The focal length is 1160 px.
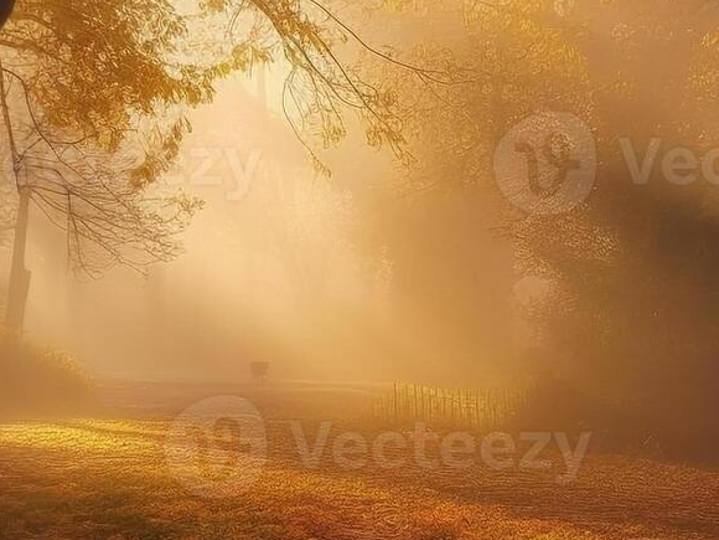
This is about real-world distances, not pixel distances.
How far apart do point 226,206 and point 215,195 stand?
78cm

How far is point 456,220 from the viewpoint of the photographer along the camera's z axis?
29.2 meters

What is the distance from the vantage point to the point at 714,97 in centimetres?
1992

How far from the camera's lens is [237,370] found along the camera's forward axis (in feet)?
162

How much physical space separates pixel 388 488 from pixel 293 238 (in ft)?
127

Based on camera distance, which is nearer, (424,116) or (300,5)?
(300,5)

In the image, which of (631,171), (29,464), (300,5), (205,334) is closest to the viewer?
(300,5)

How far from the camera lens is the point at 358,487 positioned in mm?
14897

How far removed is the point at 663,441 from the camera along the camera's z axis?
19.0 metres

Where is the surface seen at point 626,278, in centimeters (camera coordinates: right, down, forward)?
(470, 15, 2007)

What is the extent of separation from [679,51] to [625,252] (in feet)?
12.0

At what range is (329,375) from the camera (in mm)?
45683

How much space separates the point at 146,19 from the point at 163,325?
147 ft

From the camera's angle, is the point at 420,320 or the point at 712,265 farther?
the point at 420,320

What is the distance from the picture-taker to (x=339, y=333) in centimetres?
4978

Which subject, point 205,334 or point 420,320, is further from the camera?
point 205,334

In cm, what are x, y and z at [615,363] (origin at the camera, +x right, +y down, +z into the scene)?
(464, 166, 2076)

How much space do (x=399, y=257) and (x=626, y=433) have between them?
46.1ft

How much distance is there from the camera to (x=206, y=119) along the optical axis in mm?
55731

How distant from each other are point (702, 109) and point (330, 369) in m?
29.6

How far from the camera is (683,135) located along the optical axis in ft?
63.9

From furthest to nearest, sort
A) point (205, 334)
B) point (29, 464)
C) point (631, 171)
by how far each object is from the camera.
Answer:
point (205, 334), point (631, 171), point (29, 464)

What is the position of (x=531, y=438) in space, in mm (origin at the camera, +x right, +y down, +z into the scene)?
(2968, 2867, 19901)
